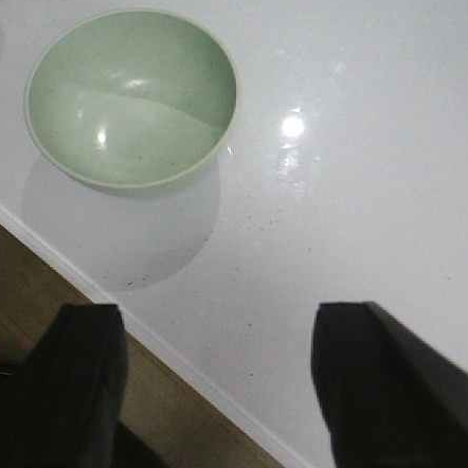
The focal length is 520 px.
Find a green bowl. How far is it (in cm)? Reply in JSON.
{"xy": [131, 94], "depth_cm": 39.7}
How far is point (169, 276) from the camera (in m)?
0.341
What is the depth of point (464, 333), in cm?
32.6
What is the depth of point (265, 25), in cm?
42.7
